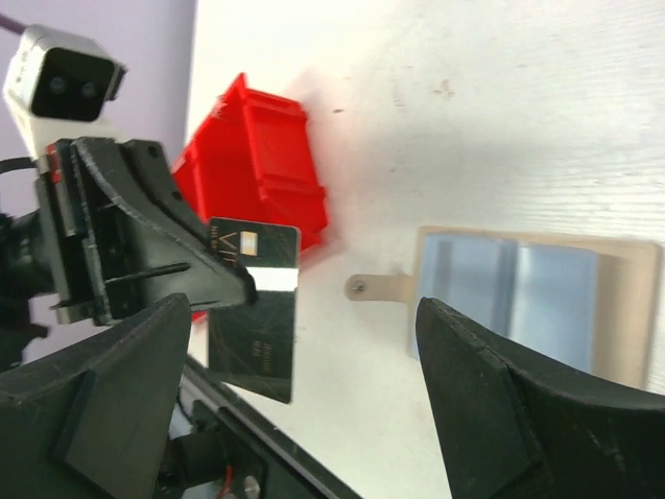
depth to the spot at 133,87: 727 mm.
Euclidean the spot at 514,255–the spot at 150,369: 250 mm.
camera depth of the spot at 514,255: 298 mm.
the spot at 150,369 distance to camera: 110 mm.
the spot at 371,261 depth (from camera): 403 mm.
